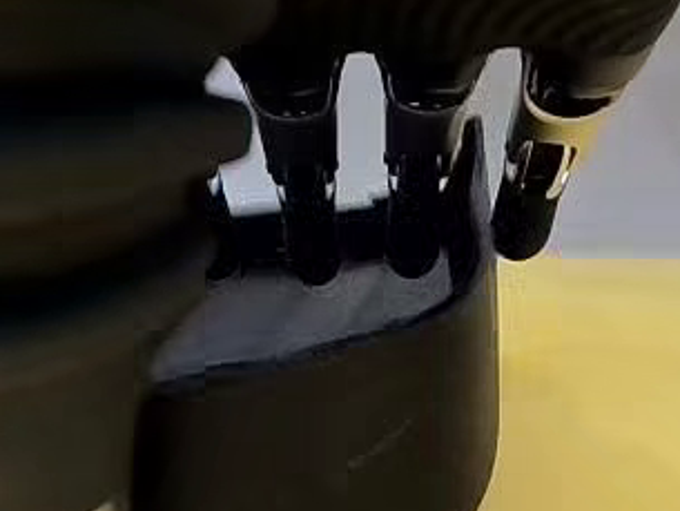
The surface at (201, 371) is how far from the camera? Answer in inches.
3.5 in
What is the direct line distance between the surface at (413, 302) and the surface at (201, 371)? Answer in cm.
11.0 cm
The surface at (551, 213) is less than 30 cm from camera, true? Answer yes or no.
yes
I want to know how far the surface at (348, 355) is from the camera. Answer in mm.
95 mm
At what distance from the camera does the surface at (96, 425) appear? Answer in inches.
2.4 in
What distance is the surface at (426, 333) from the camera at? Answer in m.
0.103 m
